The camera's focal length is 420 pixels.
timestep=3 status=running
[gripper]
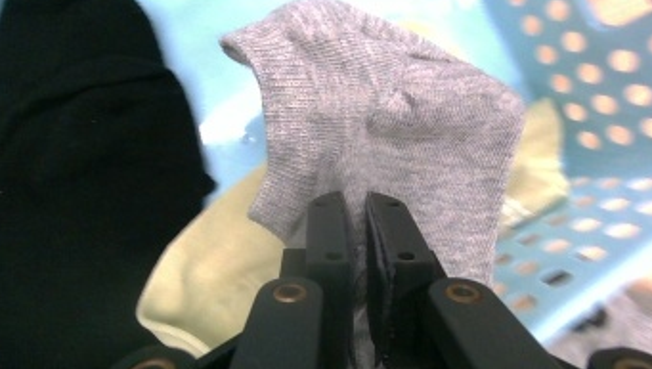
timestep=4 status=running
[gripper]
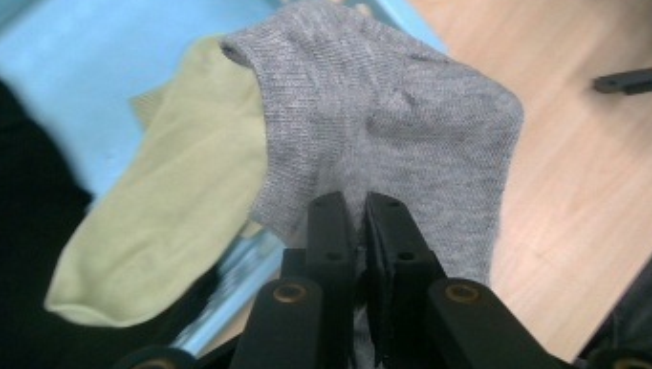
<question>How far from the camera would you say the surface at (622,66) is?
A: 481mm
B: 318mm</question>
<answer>B</answer>
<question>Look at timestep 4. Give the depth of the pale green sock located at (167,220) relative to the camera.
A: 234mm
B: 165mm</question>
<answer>A</answer>
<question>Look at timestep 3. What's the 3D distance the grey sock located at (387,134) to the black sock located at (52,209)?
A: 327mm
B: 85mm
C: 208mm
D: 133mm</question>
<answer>D</answer>
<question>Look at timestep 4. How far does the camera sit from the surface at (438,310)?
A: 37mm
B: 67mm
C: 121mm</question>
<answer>B</answer>
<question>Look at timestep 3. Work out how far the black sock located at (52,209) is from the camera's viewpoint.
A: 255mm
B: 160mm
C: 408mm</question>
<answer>B</answer>
